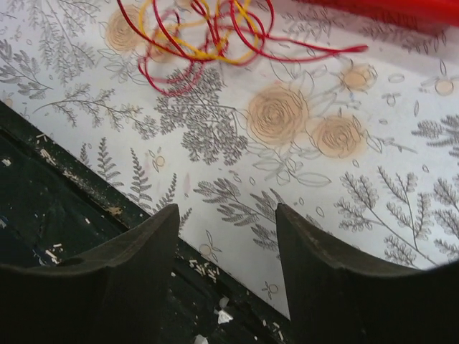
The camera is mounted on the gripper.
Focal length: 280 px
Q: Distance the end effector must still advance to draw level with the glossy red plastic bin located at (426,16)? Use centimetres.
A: Something like 7.5 centimetres.
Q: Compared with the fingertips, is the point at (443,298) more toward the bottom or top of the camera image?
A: The point at (443,298) is closer to the bottom edge than the fingertips.
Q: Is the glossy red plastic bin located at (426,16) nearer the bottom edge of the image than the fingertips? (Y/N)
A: N.
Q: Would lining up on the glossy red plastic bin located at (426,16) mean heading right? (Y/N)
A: Y.
